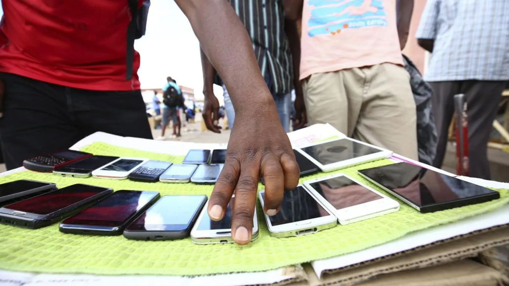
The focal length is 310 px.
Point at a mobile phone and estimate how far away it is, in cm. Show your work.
Position in the image: (427, 187)
Edges: (359, 173), (499, 197)
Apparent size = √((499 − 359)² + (197 − 173)²) = 142 px
Actual size ≈ 14.0 cm
Depth = focal length × actual size / apparent size = 310 × 14.0 / 142 = 30.6 cm
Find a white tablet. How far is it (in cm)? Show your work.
Position in the image: (343, 153)
Edges: (298, 151), (392, 152)
Apparent size = √((392 − 298)² + (152 − 151)²) = 94 px
Actual size ≈ 13.4 cm
Depth = focal length × actual size / apparent size = 310 × 13.4 / 94 = 44.2 cm
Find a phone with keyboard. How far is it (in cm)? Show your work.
Position in the image: (54, 160)
Edges: (23, 166), (91, 154)
Apparent size = √((91 − 23)² + (166 − 154)²) = 69 px
Actual size ≈ 10.4 cm
Depth = focal length × actual size / apparent size = 310 × 10.4 / 69 = 46.7 cm
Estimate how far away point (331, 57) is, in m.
0.623
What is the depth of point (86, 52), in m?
0.545
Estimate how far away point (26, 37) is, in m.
0.498
